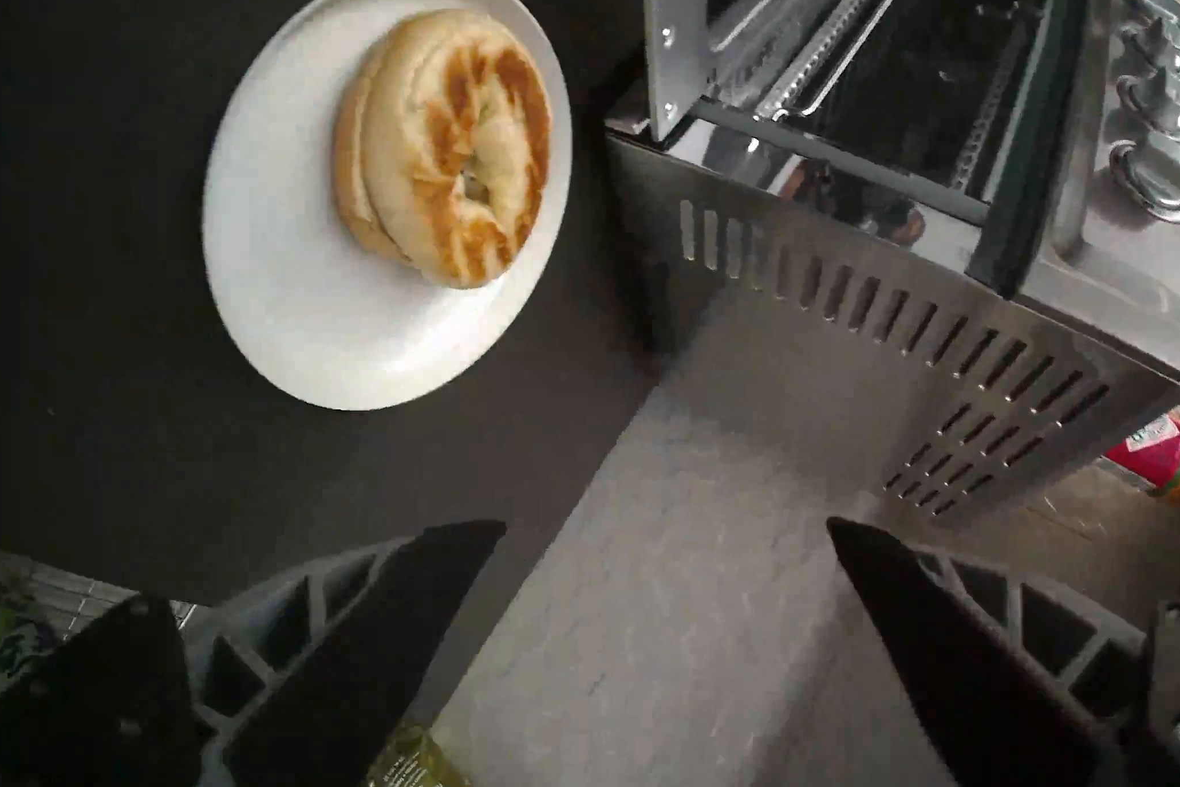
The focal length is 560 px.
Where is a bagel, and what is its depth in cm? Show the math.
Position in the image: (444, 148)
Edges: (414, 268), (472, 9)
Size in pixels = √((472 − 414)² + (268 − 9)²) = 265 px
True size ≈ 9.6 cm
Distance from the camera = focal length × true size / size in pixels = 560 × 9.6 / 265 = 20.3 cm
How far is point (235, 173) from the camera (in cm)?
15.2
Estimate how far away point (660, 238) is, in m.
0.346
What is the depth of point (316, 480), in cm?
25.4
